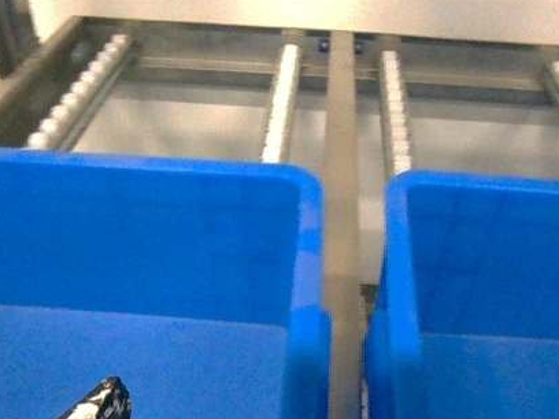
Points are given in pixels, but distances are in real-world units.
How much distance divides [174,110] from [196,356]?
26.31 inches

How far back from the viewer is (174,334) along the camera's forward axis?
0.455 meters

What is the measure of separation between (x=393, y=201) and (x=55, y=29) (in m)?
0.769

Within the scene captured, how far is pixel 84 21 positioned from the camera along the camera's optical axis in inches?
37.92

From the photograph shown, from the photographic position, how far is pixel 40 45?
88.7 centimetres

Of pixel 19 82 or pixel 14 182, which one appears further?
pixel 19 82

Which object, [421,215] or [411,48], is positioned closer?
[421,215]

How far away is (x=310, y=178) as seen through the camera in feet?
1.194

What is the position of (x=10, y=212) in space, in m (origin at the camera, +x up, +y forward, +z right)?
(-0.004, 0.412, -0.194)

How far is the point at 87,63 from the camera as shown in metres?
0.956

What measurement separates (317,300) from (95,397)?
20.9 centimetres

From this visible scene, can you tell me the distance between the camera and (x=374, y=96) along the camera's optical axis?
964 mm

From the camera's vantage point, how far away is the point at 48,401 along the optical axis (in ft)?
1.359

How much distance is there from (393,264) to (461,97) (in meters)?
0.729

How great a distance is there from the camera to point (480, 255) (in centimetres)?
39.5

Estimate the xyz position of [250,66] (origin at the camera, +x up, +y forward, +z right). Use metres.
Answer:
(0.240, 0.974, -0.049)

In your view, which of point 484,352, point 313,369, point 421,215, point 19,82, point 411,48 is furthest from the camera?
point 411,48

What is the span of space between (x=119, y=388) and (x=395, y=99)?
2.559ft

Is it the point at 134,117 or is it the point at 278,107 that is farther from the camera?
the point at 134,117

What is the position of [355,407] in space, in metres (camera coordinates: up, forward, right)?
(-0.134, 0.357, 0.051)

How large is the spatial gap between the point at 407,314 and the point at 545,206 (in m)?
0.153

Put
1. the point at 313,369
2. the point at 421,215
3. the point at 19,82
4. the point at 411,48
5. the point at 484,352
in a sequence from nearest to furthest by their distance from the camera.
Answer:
the point at 313,369 < the point at 421,215 < the point at 484,352 < the point at 19,82 < the point at 411,48

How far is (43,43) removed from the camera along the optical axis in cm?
92.0
